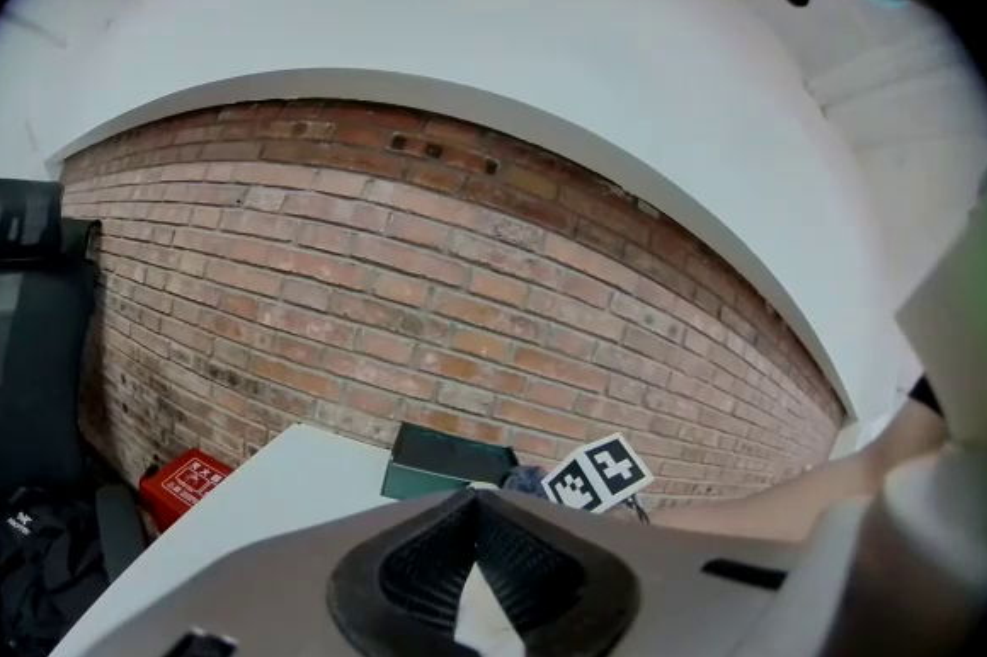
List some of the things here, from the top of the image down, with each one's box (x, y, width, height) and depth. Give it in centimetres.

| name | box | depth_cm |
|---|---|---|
| dark green box | [381, 422, 136, 77] | 42.5 |
| black and white marker | [543, 432, 112, 82] | 22.1 |
| dark blue cloth | [502, 466, 44, 33] | 35.6 |

